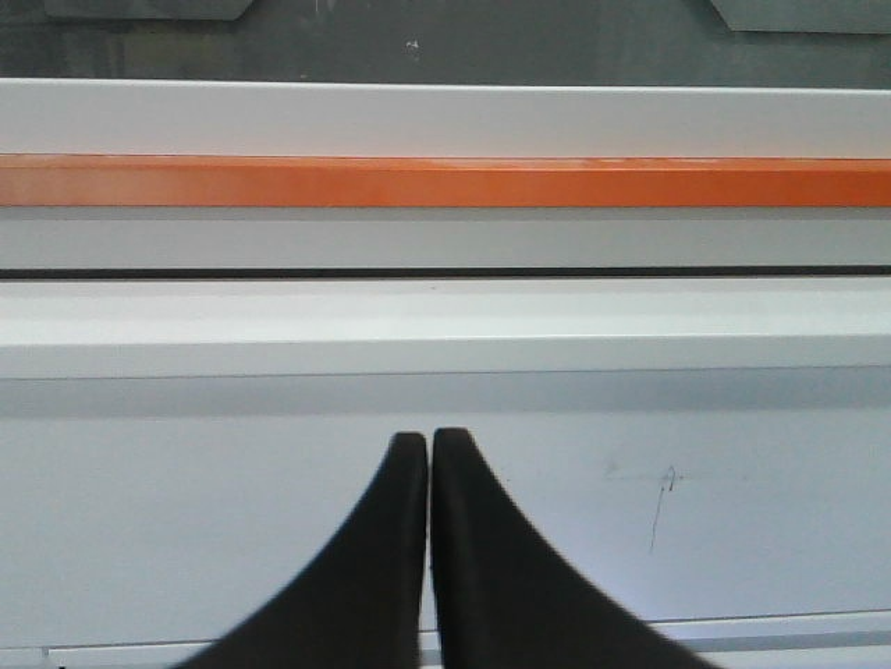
remaining TCP advance to the orange bar: 0.233 m
the orange bar L-R distance from jaws: 0.187 m to the left
